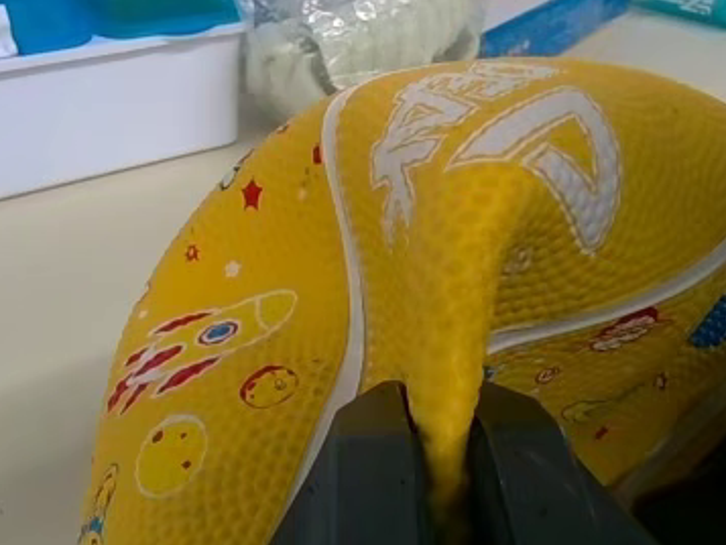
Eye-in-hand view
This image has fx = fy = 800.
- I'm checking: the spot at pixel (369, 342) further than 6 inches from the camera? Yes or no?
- No.
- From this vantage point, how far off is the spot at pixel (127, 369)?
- 5.3 inches.
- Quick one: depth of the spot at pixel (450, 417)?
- 3.2 inches.
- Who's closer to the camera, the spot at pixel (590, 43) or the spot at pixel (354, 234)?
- The spot at pixel (354, 234).
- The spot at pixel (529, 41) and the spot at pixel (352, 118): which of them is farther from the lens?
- The spot at pixel (529, 41).
